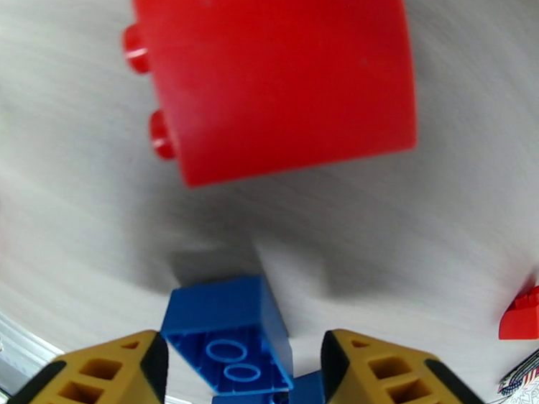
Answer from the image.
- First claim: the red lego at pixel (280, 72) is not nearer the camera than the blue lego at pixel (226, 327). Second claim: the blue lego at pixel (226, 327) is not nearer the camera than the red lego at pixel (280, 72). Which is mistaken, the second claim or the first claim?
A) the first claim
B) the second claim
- A
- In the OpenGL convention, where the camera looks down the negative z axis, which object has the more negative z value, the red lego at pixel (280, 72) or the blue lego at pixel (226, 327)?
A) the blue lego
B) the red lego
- A
